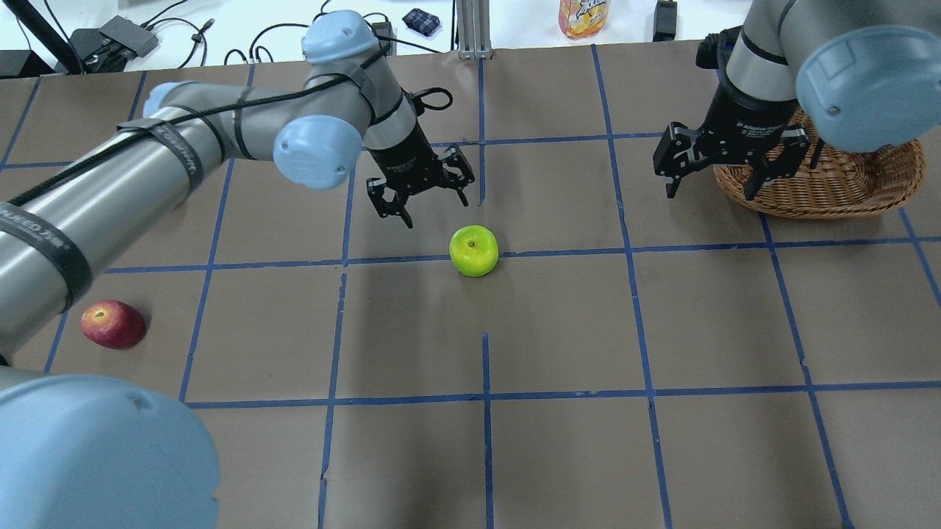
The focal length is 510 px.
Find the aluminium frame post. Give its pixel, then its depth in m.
(473, 27), 0.995 m
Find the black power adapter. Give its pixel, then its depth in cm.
(665, 12), 117.4 cm
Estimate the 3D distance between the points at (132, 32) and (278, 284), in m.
0.838
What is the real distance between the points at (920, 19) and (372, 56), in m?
0.458
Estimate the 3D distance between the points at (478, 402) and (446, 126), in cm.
53.0
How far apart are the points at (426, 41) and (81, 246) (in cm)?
99.9
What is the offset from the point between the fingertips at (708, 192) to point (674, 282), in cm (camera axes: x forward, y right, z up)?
21.8, 4.4, -11.8
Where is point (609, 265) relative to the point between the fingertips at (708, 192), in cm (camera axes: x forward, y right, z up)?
23.8, -5.8, -9.0
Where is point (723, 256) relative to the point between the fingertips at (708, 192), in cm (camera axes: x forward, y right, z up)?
23.4, 13.2, -7.4
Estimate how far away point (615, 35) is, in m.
1.176
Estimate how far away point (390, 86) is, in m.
0.589
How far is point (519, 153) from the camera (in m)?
0.970
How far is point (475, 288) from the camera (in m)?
0.862
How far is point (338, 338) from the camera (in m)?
0.835
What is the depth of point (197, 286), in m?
0.889
